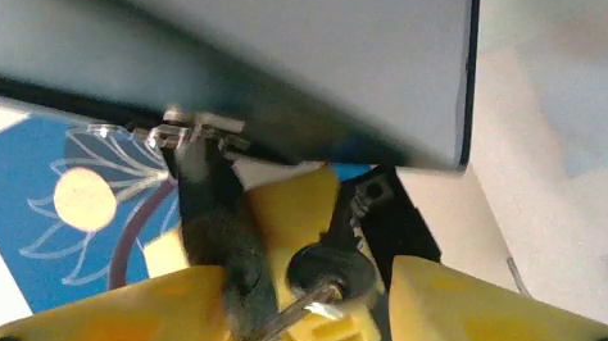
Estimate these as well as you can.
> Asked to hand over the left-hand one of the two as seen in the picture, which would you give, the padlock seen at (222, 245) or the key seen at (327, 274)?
the padlock
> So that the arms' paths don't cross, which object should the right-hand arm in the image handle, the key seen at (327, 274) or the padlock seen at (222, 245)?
the key
